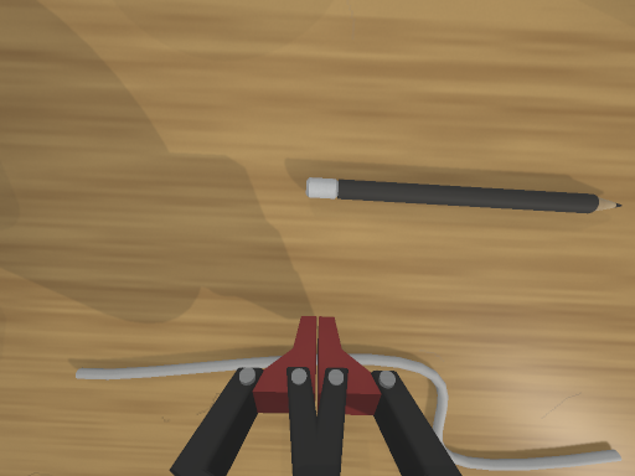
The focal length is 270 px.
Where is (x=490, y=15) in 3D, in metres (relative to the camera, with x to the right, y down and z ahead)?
(0.056, -0.073, 0.089)

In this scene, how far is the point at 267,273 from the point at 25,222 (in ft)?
0.31

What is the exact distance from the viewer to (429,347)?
0.12 metres

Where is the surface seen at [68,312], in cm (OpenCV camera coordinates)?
(-10.3, 3.1, 11.3)

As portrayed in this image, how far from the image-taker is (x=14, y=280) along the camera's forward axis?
11.0 centimetres

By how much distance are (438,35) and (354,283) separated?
0.298ft

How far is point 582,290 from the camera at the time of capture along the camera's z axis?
109mm

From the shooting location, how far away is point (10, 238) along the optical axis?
10.6cm

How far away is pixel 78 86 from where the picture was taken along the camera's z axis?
94 mm

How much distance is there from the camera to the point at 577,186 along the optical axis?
10.0 centimetres

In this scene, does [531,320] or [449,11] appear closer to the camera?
[449,11]

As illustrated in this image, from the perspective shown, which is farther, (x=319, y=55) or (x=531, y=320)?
(x=531, y=320)

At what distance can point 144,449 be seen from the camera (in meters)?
0.13

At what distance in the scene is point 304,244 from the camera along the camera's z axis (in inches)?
4.16

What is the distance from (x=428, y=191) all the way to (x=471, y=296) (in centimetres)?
4.9

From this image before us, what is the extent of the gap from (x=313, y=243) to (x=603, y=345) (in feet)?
0.42
